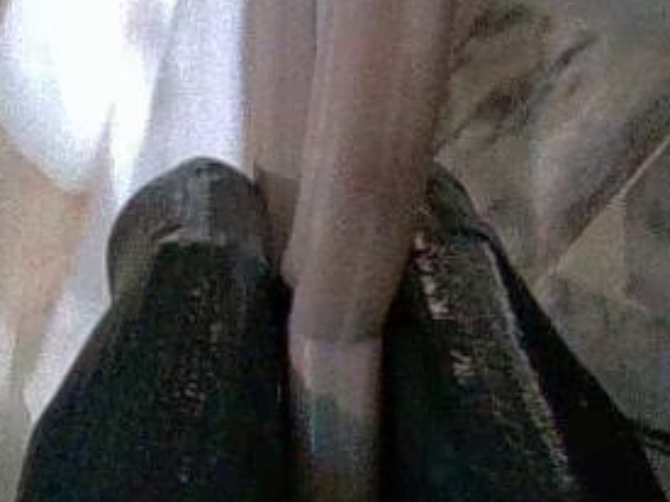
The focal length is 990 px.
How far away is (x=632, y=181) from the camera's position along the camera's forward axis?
3.111ft

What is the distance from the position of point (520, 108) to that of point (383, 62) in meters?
0.95

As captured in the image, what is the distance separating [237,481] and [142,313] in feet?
0.04

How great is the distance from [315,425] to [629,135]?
3.144 ft

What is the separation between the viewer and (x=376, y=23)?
0.06 meters

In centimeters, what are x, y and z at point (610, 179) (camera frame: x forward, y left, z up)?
(94.8, -25.0, 6.9)

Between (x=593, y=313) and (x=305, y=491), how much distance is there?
841mm

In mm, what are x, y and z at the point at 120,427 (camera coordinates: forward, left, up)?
(59, 13, -10)

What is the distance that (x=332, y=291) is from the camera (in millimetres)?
67

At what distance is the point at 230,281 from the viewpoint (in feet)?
0.22

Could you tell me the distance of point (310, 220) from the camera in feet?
0.22

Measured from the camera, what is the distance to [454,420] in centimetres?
6.2

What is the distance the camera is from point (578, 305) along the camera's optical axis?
2.895 ft

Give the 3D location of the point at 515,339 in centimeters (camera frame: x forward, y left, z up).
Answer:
(6.7, -1.1, -0.6)

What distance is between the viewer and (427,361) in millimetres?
66

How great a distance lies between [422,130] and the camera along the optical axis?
0.06 m
